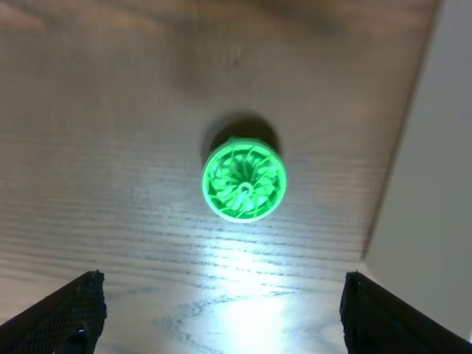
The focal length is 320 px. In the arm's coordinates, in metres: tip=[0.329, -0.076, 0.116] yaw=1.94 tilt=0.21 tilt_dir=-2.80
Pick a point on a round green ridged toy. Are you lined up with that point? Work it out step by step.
Round green ridged toy: at (245, 171)
Going straight down, the gripper lands at: (215, 188)
Offset right in the image ≈ 0.017 m
Offset up in the image ≈ 0.012 m
Image right, in the arm's axes = (cos(yaw), sin(yaw)) = (cos(1.94), sin(1.94)) = (-0.361, 0.933)
Image up, in the arm's axes = (-sin(yaw), cos(yaw)) = (-0.933, -0.361)
Move = offset right * image right + offset up * image up = 0.017 * (-0.361, 0.933) + 0.012 * (-0.933, -0.361) = (-0.017, 0.012) m
New position = tip + move = (0.329, -0.076) + (-0.017, 0.012) = (0.312, -0.064) m
Distance to move = sqrt((-0.017)^2 + 0.012^2) = 0.021 m
Lined up (within 0.02 m)? 0.021 >= 0.02, so no
